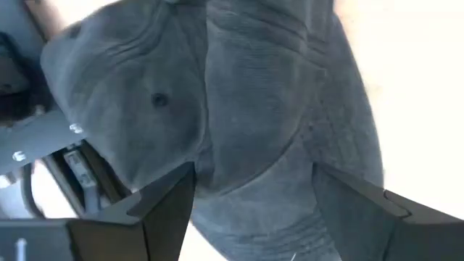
end effector centering move for the dark grey fabric hat at (239,109): Left by 0.01 m / up by 0.03 m
the dark grey fabric hat at (239,109) depth value: 0.12 m
